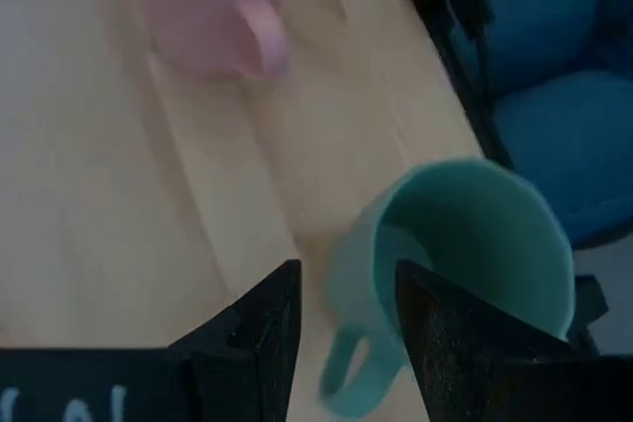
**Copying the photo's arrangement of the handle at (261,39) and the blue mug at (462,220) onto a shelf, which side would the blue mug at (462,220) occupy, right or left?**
right

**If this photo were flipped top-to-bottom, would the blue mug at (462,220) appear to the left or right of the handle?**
right

